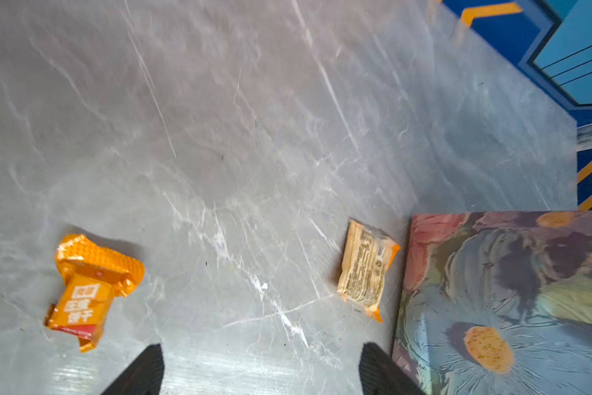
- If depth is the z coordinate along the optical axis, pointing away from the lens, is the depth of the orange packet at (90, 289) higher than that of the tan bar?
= no
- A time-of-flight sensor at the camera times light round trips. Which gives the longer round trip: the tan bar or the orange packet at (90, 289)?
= the tan bar
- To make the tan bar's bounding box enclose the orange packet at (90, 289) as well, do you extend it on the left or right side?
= left
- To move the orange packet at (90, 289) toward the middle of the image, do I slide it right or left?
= right
